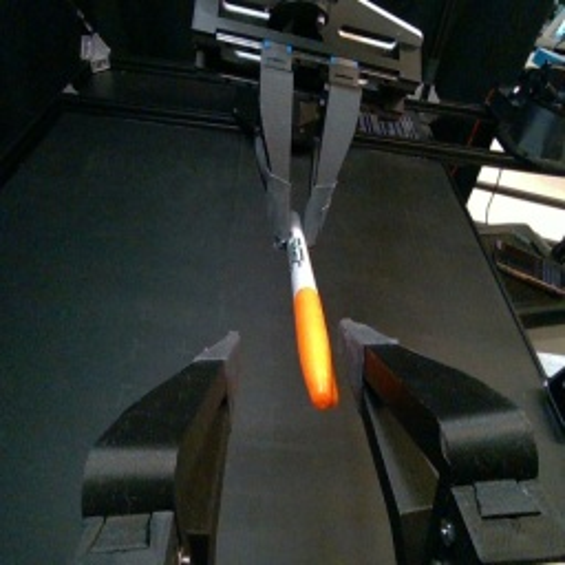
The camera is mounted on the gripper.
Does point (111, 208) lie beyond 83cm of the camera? nope
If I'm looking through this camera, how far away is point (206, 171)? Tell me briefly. 57.9cm, roughly.
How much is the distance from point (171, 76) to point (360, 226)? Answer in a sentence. It's about 52.0cm.
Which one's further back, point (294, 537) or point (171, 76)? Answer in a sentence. My answer is point (171, 76).
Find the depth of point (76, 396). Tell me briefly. Roughly 33.8cm from the viewpoint.
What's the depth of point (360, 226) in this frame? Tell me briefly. About 54.1cm from the camera.
